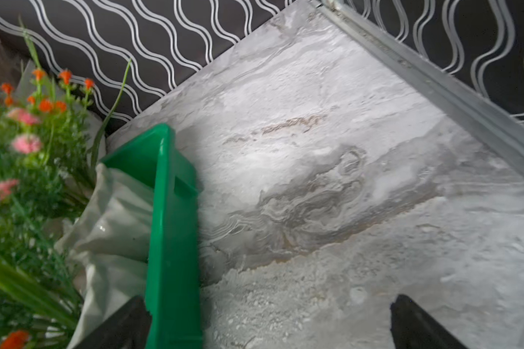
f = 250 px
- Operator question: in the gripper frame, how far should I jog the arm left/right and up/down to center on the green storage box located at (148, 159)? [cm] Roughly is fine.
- 14 centimeters left and 2 centimeters down
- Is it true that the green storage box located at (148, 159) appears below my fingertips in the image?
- Nope
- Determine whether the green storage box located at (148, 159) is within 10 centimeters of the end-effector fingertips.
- Nope
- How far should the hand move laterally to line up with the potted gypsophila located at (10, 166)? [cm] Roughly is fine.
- 14 centimeters left
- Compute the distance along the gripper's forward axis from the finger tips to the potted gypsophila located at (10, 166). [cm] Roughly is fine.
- 5 centimeters
